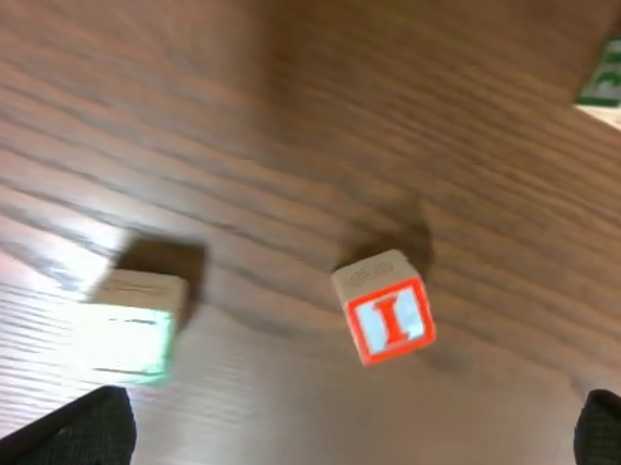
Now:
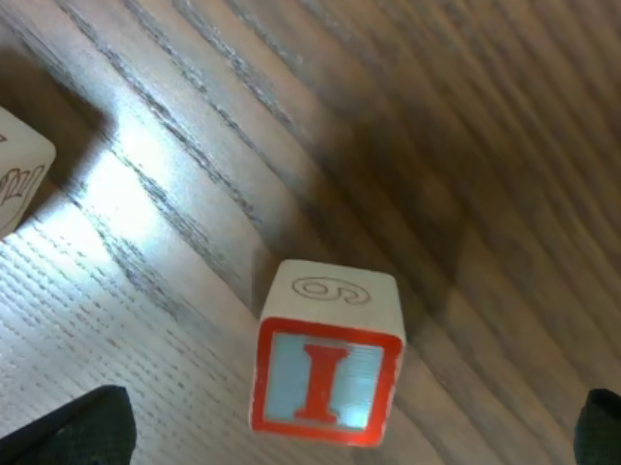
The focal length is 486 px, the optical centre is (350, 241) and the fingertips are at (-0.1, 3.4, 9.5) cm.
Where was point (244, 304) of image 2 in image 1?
[325, 309]
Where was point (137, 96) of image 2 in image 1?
[214, 226]
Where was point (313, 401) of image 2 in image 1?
[391, 332]
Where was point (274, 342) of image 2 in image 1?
[357, 312]
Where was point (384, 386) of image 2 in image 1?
[422, 306]
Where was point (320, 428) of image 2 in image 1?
[401, 345]
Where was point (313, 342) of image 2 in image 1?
[375, 302]
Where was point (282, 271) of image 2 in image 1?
[337, 279]
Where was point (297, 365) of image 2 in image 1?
[374, 318]
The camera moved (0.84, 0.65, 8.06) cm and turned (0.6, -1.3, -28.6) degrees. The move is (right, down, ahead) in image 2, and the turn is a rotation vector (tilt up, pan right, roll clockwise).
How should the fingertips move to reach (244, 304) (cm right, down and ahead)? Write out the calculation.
In image 1: (325, 309)
Lens distortion: small
Without the rotation = (325, 309) rotated by (-0.6, 1.3, 28.6) degrees = (305, 296)
Disparity in x = 305 - 244 = 61 px
Pixels from centre = 305 - 350 = -45 px
Depth = (focal length * move right - pixels from centre * move ahead) / disparity = (486 * 0.84 - (-45) * 8.06) / 61 = (408.24 - (-362.7)) / 61 = 770.94 / 61 = 12.6 cm
Right of the camera = (x - centre x) * depth / focal length = (244 - 350) * 12.6 / 486 = -2.7 cm
Down from the camera = (y - centre y) * depth / focal length = (304 - 241) * 12.6 / 486 = 1.6 cm
From the fingertips = (right, down, depth) - fingertips = (-2.7, 1.6, 12.6) - (-0.1, 3.4, 9.5) = (-2.6, -1.8, 3.1) cm
Between the fingers? no
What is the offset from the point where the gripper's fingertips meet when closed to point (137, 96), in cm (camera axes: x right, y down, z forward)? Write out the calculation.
In image 1: (214, 226)
Lens distortion: small
Without the rotation = (214, 226) rotated by (-0.6, 1.3, 28.6) degrees = (248, 171)
Disparity in x = 248 - 137 = 111 px
Pixels from centre = 248 - 350 = -102 px
Depth = (focal length * move right - pixels from centre * move ahead) / disparity = (486 * 0.84 - (-102) * 8.06) / 111 = (408.24 - (-822.12)) / 111 = 1230.36 / 111 = 11.1 cm
Right of the camera = (x - centre x) * depth / focal length = (137 - 350) * 11.1 / 486 = -4.9 cm
Down from the camera = (y - centre y) * depth / focal length = (96 - 241) * 11.1 / 486 = -3.3 cm
From the fingertips = (right, down, depth) - fingertips = (-4.9, -3.3, 11.1) - (-0.1, 3.4, 9.5) = (-4.8, -6.7, 1.6) cm
Between the fingers? no
